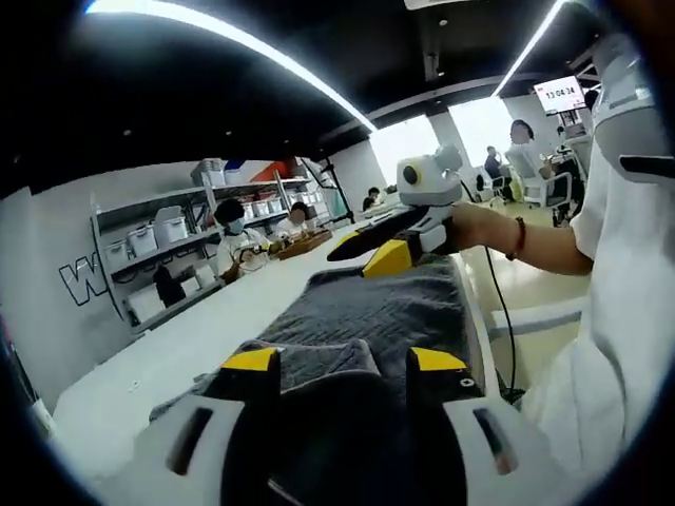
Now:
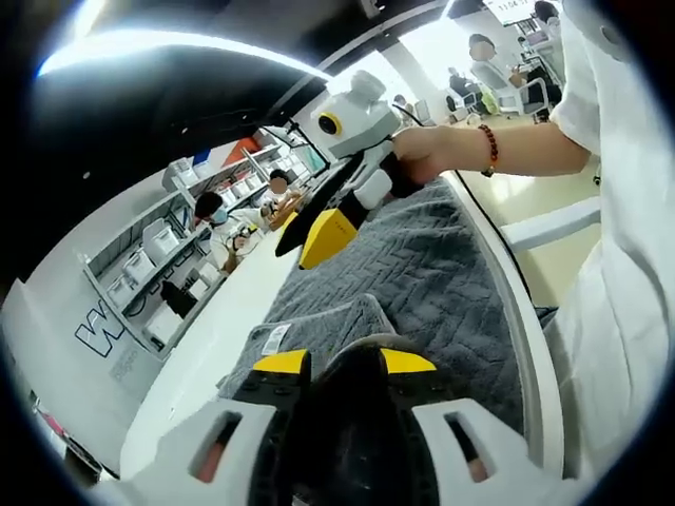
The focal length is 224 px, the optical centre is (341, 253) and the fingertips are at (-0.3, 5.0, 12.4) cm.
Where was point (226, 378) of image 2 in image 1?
[205, 376]
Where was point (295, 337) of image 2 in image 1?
[287, 360]
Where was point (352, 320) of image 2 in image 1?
[343, 359]
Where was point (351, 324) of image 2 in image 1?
[342, 361]
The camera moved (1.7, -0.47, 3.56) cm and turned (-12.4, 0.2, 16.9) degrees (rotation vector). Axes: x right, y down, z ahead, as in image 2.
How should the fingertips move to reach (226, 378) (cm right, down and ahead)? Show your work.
Same point in image 1: (205, 376)
Lens distortion: too large to triangulate
Depth ≈ 25.5 cm
Right of the camera ≈ -16.6 cm
Down from the camera ≈ 18.1 cm
From the fingertips = (right, down, depth) - fingertips = (-16.6, 18.1, 25.5) - (-0.3, 5.0, 12.4) = (-16.3, 13.1, 13.1) cm
Between the fingers? no
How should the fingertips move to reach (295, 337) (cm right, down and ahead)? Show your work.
Same point in image 1: (287, 360)
Lens distortion: too large to triangulate
Depth ≈ 23.5 cm
Right of the camera ≈ -5.1 cm
Down from the camera ≈ 9.4 cm
From the fingertips = (right, down, depth) - fingertips = (-5.1, 9.4, 23.5) - (-0.3, 5.0, 12.4) = (-4.8, 4.4, 11.1) cm
Between the fingers? no
